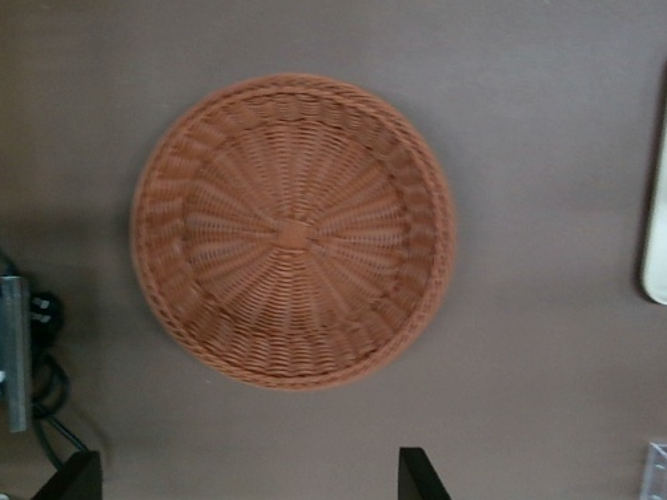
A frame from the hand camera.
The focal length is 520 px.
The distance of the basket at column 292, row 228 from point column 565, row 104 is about 28.9 cm.
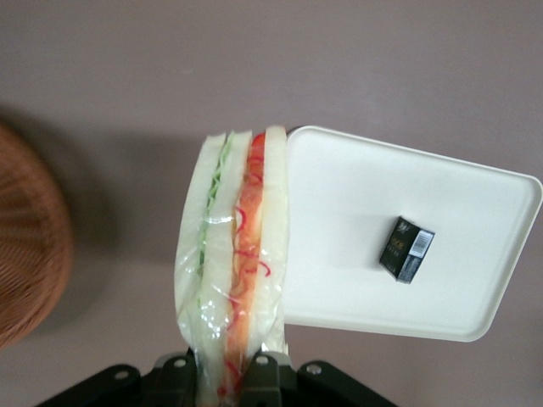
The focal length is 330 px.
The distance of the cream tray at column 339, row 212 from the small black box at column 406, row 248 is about 9.4 cm.
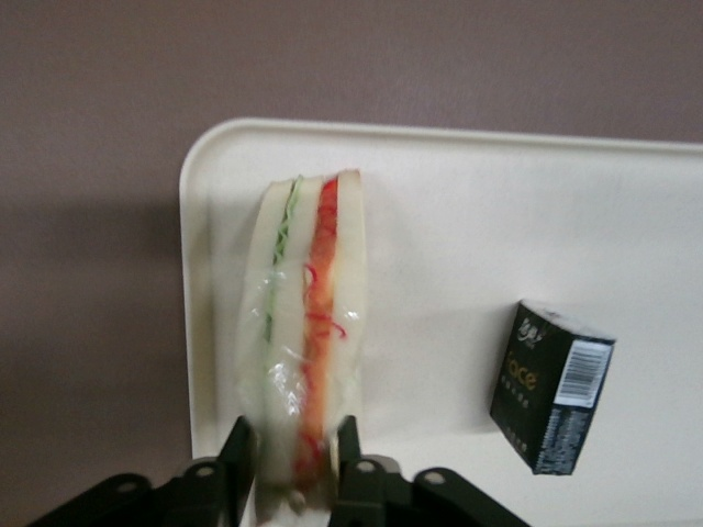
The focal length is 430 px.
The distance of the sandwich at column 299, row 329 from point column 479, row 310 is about 13.7 cm.
